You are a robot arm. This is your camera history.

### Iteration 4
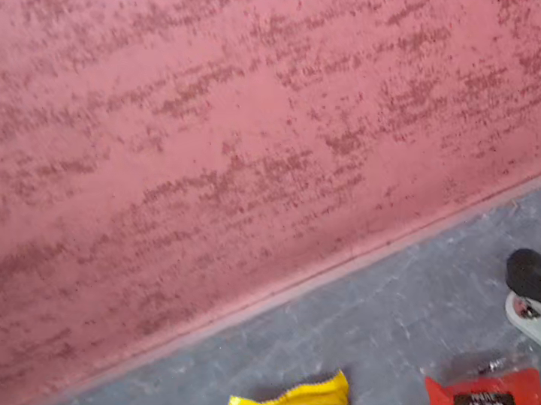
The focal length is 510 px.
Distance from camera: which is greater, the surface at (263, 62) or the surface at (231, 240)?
surface at (231, 240)
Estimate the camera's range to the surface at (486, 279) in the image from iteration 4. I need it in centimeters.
42.2

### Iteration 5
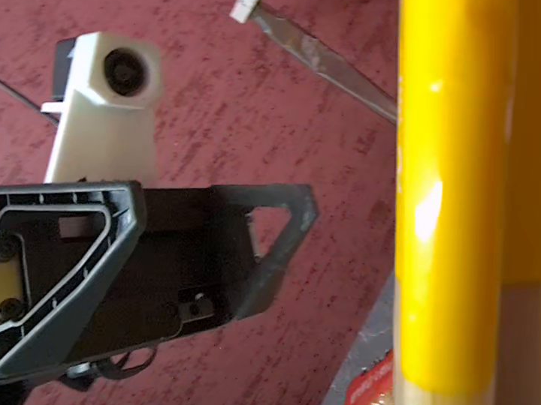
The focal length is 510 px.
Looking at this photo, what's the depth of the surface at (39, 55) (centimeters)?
69.0
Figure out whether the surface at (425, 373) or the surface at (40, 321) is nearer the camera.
surface at (425, 373)
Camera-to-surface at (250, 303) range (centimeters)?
27.1

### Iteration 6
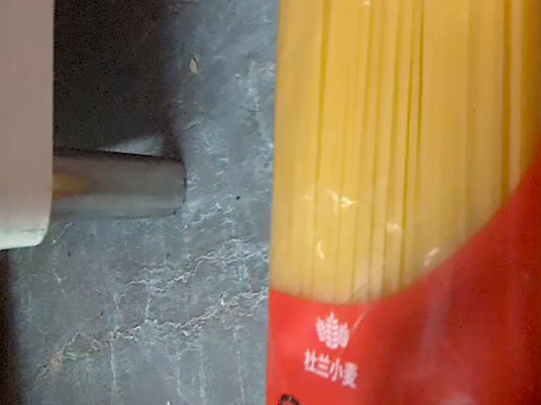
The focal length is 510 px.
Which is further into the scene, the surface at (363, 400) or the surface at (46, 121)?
surface at (46, 121)

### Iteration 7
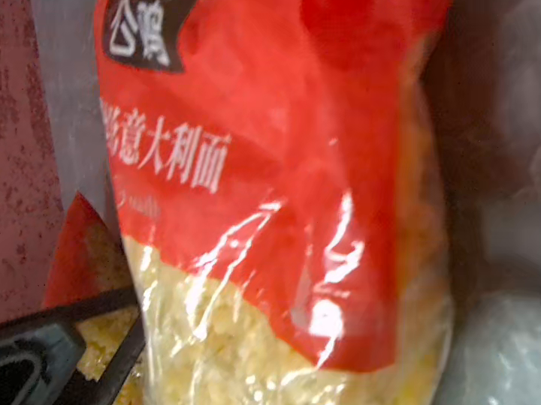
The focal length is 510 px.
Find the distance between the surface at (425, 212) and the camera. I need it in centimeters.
9.9
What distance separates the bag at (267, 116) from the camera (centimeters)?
10.8
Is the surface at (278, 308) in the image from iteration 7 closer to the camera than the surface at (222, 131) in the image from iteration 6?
yes
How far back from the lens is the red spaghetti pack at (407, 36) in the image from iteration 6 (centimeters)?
10.1
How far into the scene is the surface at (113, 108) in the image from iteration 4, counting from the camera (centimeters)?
42.7
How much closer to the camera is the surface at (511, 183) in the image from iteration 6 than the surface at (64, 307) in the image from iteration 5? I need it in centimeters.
12.0
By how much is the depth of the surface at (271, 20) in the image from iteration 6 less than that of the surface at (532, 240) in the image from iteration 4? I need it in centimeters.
23.8
